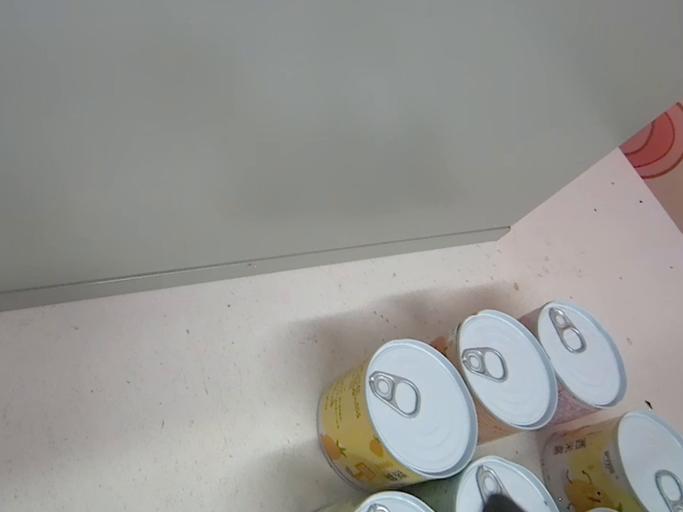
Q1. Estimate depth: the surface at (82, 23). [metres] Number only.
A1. 0.142

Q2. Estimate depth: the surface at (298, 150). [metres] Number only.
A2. 0.253

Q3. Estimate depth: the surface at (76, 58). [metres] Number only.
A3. 0.150

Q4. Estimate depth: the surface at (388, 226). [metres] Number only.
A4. 0.389

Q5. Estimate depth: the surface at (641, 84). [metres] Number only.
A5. 0.347

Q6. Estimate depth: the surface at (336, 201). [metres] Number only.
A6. 0.320

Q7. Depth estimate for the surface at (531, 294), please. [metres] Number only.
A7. 0.504

